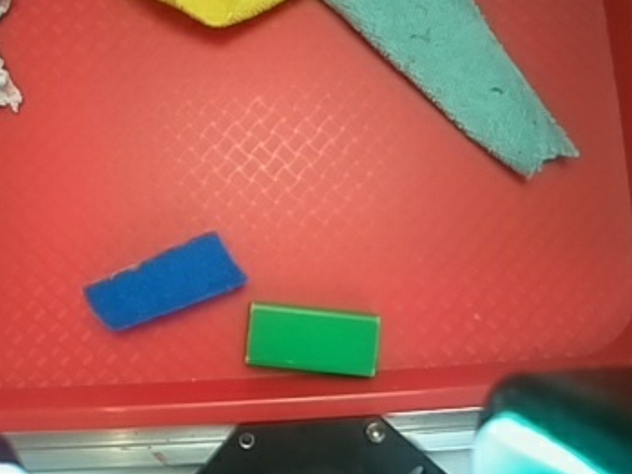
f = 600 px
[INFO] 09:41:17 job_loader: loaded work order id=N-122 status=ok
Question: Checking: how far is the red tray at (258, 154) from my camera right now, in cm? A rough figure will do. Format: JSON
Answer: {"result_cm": 34}

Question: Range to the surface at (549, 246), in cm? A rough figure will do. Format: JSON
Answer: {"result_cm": 36}

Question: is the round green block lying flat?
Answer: It's rectangular, not round, and it's lying flat.

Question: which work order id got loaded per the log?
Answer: N-122

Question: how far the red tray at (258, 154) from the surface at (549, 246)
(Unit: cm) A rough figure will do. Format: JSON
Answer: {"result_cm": 18}

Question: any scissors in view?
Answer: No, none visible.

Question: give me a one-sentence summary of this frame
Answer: A red textured tray seen from above holds a blue piece, a green rectangular block and some cloth-like pieces in yellow and teal near the top, with parts of the gripper at the bottom edge.

